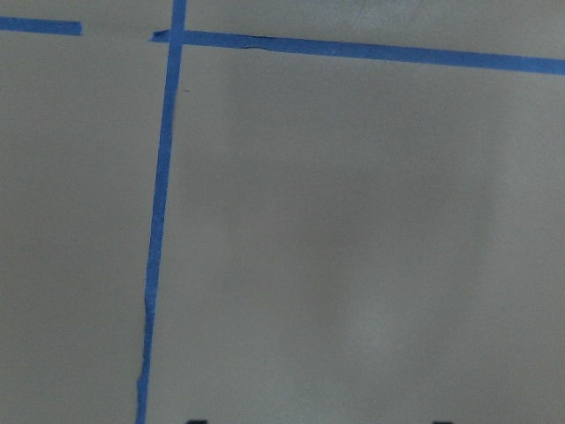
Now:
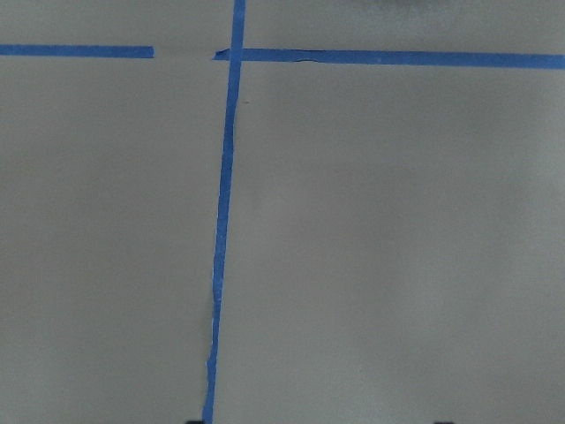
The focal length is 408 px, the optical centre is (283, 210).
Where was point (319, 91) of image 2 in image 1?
[268, 82]
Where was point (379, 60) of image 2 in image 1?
[333, 52]
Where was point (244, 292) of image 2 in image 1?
[180, 304]
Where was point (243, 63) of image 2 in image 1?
[184, 46]
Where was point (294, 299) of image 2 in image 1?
[236, 311]
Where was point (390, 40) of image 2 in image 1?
[346, 30]
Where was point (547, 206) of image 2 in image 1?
[504, 214]
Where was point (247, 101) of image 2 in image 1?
[188, 89]
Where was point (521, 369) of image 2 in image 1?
[474, 385]
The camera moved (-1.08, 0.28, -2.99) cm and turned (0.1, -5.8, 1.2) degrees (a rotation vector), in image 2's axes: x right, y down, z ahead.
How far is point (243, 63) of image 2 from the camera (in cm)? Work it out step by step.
Same point in image 1: (184, 46)
Lens distortion: small
Without the rotation = (184, 46) rotated by (-0.1, 5.8, -1.2) degrees = (224, 52)
Shift in x = 224 - 243 = -19 px
Pixels from centre = 224 - 283 = -59 px
Depth = (focal length * move right - pixels from centre * move ahead) / shift = (408 * (-1.08) - (-59) * (-2.99)) / (-19) = (-440.64 - 176.41) / (-19) = -617.05 / (-19) = 32.5 cm
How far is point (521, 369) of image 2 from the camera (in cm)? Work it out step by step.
Same point in image 1: (474, 385)
Lens distortion: small
Without the rotation = (474, 385) rotated by (-0.1, 5.8, -1.2) degrees = (531, 391)
Shift in y = 391 - 369 = 22 px
Pixels from centre = 391 - 210 = 181 px
Depth = (focal length * move down - pixels from centre * move ahead) / shift = (408 * 0.28 - 181 * (-2.99)) / 22 = (114.24 - (-541.19)) / 22 = 655.43 / 22 = 29.8 cm
